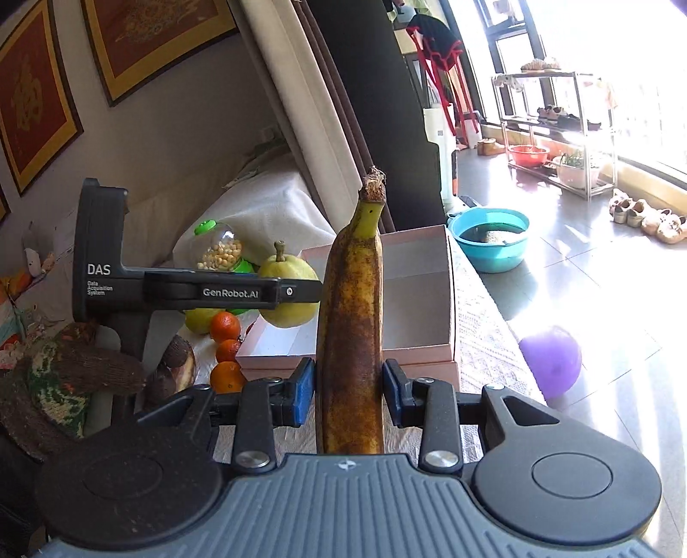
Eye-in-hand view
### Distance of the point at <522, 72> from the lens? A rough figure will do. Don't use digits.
fifty-five inches

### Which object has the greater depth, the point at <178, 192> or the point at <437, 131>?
the point at <437, 131>

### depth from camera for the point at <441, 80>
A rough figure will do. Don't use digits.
forty-eight inches

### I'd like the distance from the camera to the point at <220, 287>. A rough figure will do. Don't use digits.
seven inches

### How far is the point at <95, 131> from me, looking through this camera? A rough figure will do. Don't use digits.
forty-one inches

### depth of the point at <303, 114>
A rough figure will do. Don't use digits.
twenty-two inches

